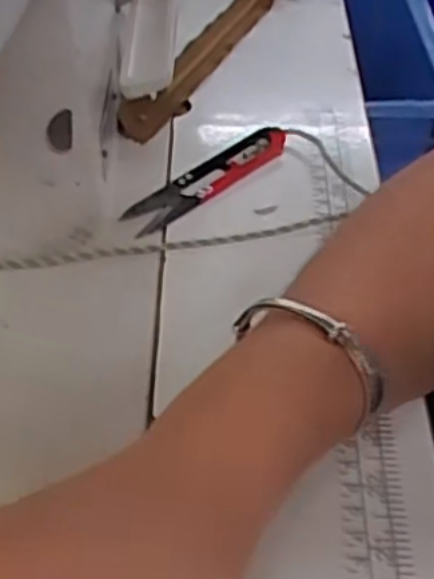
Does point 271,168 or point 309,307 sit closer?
point 309,307

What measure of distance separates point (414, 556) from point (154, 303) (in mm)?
157

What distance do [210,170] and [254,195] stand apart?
2.8 centimetres

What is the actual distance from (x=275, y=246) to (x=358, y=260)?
0.09 m

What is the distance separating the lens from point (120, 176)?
1.428 ft

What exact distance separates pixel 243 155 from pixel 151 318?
0.12m

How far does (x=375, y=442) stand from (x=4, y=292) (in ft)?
0.58

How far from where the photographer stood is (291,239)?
1.323 ft

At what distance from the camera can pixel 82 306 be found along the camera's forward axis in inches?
14.74

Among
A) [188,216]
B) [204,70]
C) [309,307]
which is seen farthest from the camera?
[204,70]

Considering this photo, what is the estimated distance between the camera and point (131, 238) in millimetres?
398

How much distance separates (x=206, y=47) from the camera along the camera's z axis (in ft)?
1.72

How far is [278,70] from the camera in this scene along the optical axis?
519mm

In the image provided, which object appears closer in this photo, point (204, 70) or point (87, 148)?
point (87, 148)

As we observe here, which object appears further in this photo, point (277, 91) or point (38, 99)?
point (277, 91)

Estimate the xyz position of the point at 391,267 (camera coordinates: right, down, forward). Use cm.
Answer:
(6.5, -0.8, 30.6)

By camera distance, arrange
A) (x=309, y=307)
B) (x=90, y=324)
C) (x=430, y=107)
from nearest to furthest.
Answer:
(x=309, y=307) < (x=90, y=324) < (x=430, y=107)

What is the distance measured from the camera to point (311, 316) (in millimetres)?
286

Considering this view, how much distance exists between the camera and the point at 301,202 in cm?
42.2

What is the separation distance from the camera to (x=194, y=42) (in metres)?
0.53

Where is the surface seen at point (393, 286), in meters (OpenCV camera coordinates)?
(0.063, -0.001, 0.297)

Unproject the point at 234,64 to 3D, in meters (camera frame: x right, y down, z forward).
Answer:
(0.010, -0.135, 0.507)

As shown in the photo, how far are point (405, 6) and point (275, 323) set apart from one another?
494 mm
